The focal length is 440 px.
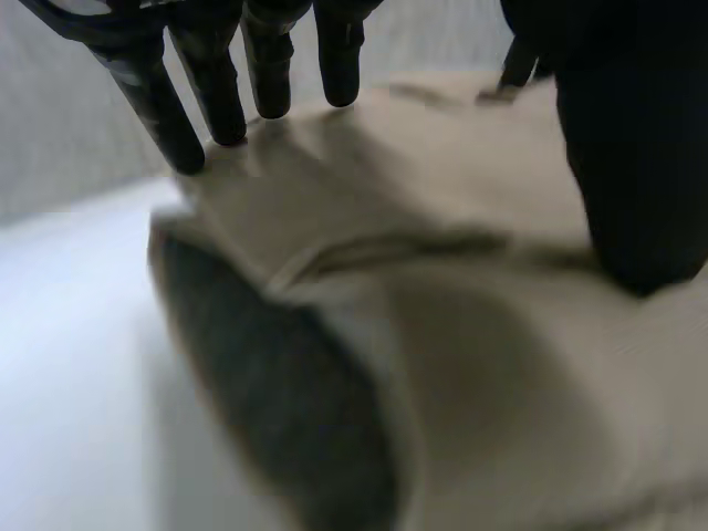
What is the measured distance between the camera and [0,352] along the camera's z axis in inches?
12.03

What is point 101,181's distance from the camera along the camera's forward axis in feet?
1.74

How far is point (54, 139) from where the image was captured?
49.4 centimetres

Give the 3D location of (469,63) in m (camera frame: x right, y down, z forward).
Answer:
(0.211, -0.379, 0.795)

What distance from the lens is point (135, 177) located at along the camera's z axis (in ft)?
1.80

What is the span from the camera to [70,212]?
488 millimetres

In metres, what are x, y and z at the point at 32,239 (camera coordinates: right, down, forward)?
(-0.334, -0.031, 0.445)

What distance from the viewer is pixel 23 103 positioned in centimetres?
47.0

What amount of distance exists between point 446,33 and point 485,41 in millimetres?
99

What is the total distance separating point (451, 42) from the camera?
2.491 feet

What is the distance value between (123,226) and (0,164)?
6.70 inches

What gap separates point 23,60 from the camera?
0.46 meters

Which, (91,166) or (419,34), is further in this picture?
(419,34)

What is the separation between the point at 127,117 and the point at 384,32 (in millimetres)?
407

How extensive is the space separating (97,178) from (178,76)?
0.16m

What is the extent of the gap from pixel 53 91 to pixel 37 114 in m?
0.03

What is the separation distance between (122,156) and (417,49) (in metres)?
0.49

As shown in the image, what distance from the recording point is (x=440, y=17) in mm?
731

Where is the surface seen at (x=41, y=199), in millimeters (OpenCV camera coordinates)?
(-367, -81, 503)
